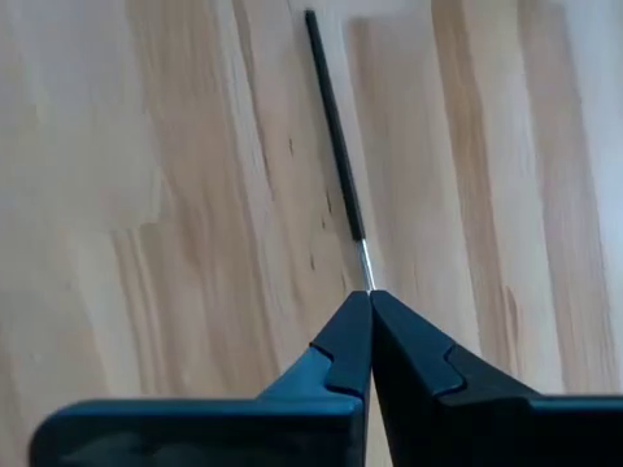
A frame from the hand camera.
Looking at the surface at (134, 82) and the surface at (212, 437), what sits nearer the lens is the surface at (212, 437).
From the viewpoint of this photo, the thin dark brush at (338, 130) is 19.4 centimeters away.
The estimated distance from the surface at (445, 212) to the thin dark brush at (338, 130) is 6.6 centimeters.
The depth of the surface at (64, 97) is 18.0 centimeters.
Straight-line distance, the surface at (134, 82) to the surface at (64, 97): 2.9 centimeters.
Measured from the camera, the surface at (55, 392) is 19.0 centimeters away.
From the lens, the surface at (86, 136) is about 18.2 centimeters away.
